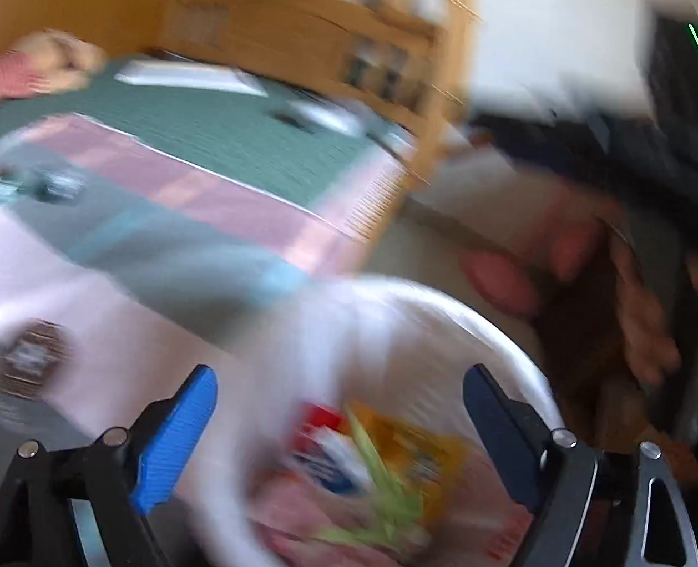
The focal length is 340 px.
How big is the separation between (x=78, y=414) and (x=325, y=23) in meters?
1.477

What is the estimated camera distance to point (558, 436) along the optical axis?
0.238 feet

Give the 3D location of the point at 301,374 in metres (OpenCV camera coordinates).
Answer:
(-0.041, 0.079, 0.285)

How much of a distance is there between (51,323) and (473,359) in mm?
387

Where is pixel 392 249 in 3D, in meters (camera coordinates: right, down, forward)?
(0.166, -0.128, 1.292)

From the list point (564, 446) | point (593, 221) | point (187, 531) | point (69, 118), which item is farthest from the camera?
point (593, 221)

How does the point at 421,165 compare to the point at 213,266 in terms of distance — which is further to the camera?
the point at 421,165

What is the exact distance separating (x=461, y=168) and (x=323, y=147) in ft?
2.756

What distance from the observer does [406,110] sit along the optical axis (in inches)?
47.76

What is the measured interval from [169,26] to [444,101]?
61.25 inches

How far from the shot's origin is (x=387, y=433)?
0.324 metres

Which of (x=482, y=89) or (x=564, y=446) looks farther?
(x=482, y=89)

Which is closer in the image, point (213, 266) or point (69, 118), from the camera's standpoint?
point (213, 266)

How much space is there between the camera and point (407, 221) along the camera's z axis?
1.523m

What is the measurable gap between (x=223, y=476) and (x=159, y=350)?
142 millimetres

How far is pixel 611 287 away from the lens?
0.912 metres

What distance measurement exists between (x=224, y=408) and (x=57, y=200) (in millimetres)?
394

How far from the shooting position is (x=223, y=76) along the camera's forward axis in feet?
3.711

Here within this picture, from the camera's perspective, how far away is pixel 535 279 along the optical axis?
4.676ft

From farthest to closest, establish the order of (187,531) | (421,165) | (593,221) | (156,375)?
(593,221) > (421,165) > (156,375) > (187,531)

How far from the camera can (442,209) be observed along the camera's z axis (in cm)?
150.5

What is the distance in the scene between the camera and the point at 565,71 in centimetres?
98.6

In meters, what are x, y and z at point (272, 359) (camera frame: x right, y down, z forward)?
(-0.054, 0.054, 0.232)
